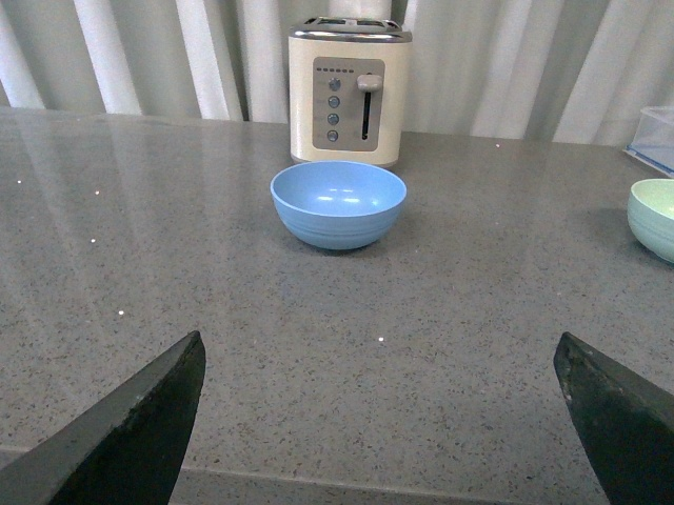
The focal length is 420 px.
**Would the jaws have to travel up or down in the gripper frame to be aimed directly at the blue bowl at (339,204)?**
down

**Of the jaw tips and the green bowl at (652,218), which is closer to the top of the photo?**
the green bowl at (652,218)

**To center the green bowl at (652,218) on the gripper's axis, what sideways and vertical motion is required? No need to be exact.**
30 cm to the right, 10 cm down

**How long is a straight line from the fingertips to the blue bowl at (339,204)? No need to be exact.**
41 cm

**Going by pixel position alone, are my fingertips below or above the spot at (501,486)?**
above

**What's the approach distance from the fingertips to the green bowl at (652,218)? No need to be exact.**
30 cm

